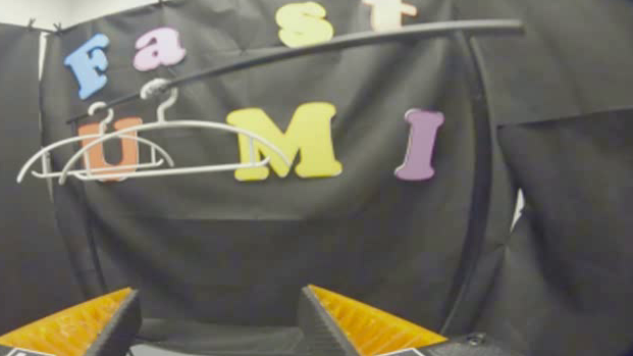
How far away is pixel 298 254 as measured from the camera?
1065 mm

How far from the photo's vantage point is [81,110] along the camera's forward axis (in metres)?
0.845

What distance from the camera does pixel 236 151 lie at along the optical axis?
1.051 metres

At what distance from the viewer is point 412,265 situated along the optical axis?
1041 mm

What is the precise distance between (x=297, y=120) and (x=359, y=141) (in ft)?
0.685

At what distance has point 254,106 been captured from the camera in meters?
0.970

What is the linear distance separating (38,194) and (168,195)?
50.4cm

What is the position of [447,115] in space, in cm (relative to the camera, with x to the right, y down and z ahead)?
(45.5, -23.3, 91.5)

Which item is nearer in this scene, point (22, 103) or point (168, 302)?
point (22, 103)

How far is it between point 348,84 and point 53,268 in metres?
1.269

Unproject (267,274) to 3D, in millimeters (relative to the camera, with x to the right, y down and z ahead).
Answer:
(-169, 407, 1091)

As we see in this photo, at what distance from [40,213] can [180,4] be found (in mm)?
1019

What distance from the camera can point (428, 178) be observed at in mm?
957

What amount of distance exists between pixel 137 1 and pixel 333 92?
2.782 feet

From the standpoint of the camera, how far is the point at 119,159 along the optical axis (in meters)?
0.907

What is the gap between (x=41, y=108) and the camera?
0.761 m

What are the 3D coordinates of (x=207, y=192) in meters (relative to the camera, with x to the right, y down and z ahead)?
(-0.379, 0.055, 1.033)

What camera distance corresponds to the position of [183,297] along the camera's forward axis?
41.97 inches

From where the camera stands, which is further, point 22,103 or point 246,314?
point 246,314

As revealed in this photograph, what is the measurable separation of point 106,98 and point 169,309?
996 mm
